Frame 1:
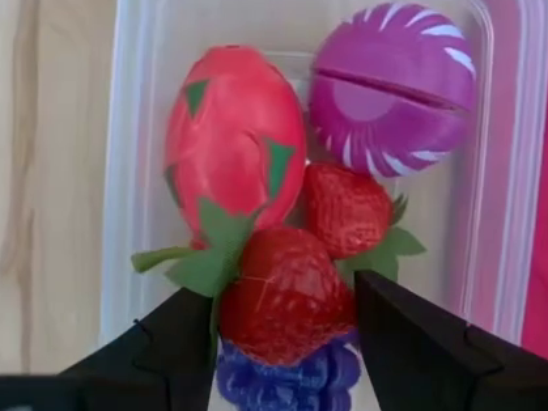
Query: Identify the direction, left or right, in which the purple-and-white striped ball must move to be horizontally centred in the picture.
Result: Left
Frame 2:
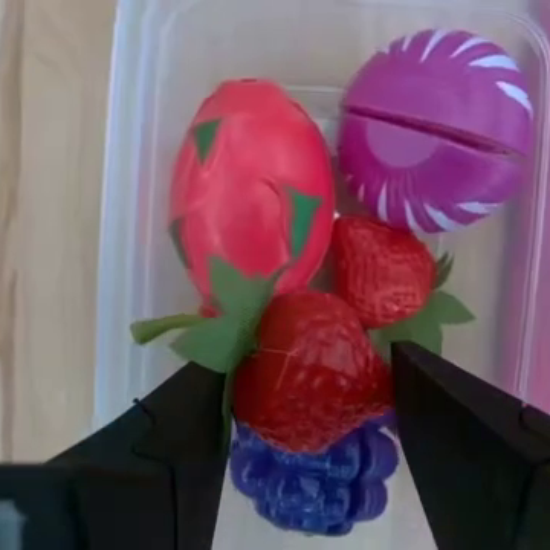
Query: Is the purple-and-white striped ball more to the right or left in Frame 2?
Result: Right
